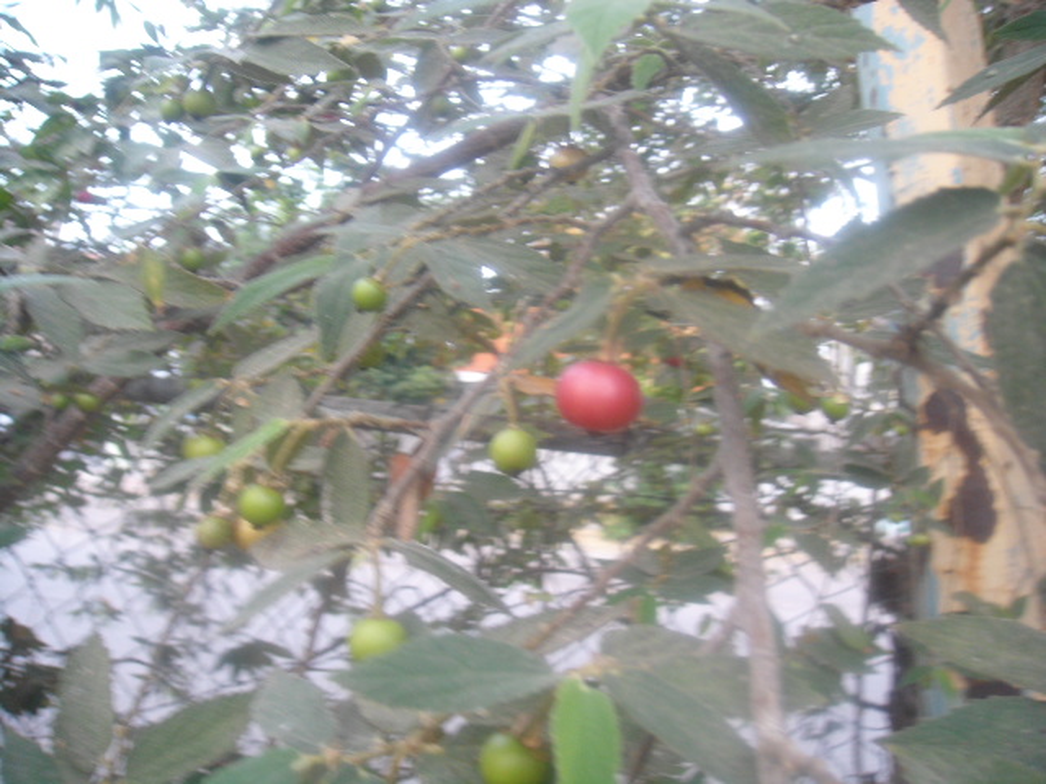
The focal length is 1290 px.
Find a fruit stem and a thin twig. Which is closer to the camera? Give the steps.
Fruit stem: pixel (378, 582), depth ~ 21.5 cm
Thin twig: pixel (631, 554), depth ~ 24.3 cm
Depths: 21.5 < 24.3
Answer: fruit stem
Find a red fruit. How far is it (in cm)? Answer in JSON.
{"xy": [598, 396], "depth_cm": 23.1}
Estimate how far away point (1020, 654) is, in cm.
21.1
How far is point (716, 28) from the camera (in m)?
0.221
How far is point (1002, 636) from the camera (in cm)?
21.4
